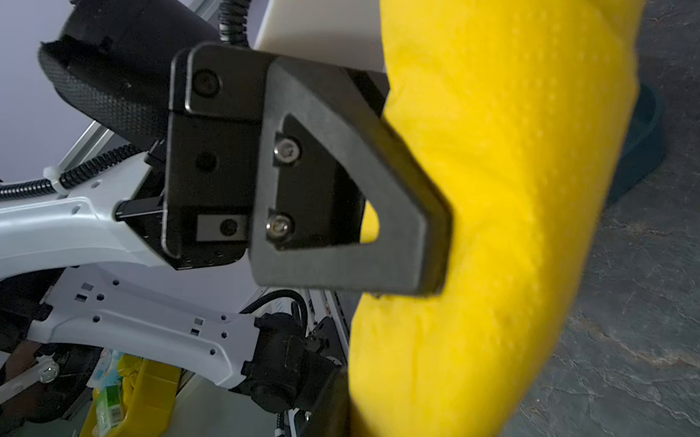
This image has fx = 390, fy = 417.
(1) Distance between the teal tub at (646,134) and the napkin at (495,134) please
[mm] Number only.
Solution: 372
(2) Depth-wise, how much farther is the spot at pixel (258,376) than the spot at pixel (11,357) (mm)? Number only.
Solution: 91
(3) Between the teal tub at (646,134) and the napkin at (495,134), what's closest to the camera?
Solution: napkin
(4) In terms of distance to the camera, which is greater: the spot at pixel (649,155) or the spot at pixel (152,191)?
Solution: spot at pixel (649,155)
